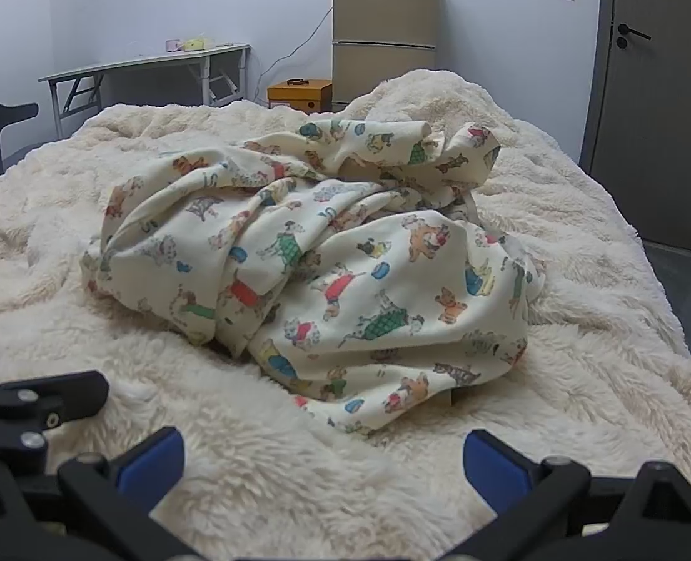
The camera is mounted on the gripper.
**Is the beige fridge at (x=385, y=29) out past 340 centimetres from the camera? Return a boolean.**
False

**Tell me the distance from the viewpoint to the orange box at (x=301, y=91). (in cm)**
Estimated at 176.3 centimetres.

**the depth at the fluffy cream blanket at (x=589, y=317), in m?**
Roughly 0.283 metres from the viewpoint.

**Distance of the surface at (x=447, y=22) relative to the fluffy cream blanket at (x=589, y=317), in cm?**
It's about 193.5 centimetres.

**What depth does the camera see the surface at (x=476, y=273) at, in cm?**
21.7 centimetres, roughly.

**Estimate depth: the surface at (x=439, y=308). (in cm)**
20.9 centimetres, roughly.

